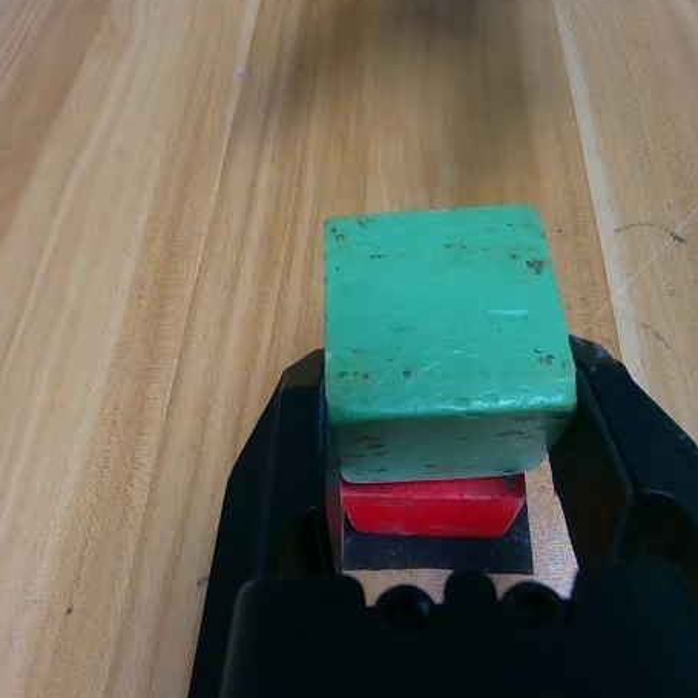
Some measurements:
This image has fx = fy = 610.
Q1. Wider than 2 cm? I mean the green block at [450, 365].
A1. Yes.

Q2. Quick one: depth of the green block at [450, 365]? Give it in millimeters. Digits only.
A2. 94

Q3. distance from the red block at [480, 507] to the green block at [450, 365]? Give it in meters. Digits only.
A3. 0.051

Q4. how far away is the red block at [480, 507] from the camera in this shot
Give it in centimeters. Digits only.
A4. 13.2

